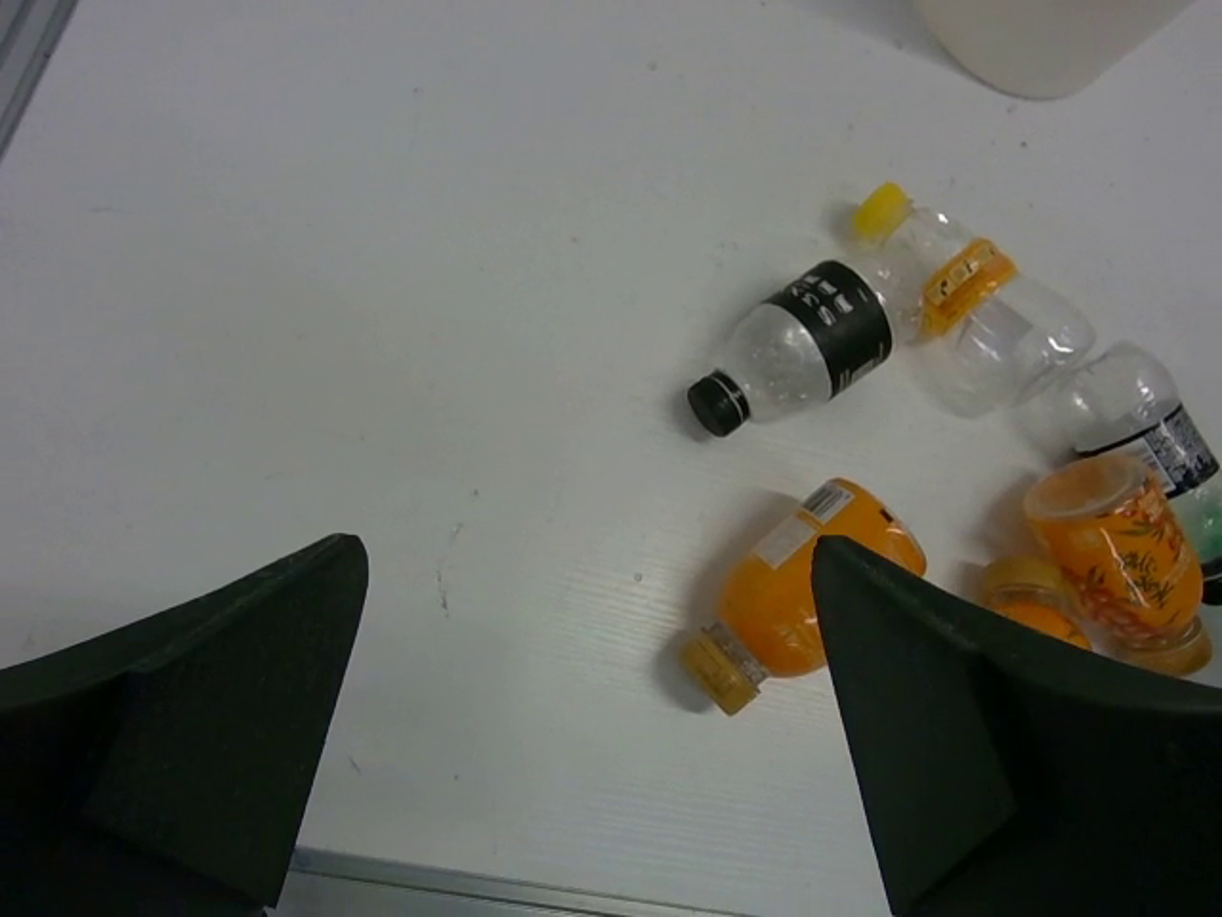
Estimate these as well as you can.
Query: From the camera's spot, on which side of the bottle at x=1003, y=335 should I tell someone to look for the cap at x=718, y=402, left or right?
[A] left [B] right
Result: A
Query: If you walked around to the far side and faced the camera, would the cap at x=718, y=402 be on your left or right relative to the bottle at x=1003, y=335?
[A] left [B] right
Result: B
